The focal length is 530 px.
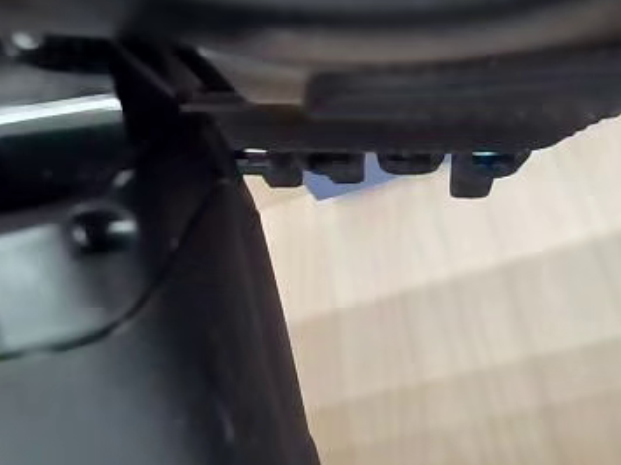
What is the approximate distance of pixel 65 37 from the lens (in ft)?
0.181

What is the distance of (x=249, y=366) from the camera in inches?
2.41

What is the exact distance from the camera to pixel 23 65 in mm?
56

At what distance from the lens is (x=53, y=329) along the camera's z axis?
0.048 m

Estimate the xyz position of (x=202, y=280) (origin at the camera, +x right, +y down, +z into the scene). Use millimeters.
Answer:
(-11, 5, 56)

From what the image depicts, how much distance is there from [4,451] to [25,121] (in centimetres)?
3.3

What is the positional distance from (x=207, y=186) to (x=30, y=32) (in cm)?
2.2

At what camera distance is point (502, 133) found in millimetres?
74

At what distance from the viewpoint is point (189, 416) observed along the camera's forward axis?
5.2 centimetres

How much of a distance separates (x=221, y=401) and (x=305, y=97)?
37 millimetres

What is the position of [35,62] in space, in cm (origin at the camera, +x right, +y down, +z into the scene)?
(-2.7, -1.7, 5.6)

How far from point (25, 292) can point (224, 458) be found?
26 millimetres

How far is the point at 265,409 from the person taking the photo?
0.063 metres

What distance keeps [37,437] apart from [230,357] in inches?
0.78

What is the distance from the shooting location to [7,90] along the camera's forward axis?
56 millimetres

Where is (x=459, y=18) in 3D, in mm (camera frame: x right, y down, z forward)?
(14, -20, 51)

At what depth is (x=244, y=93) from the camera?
6.8cm
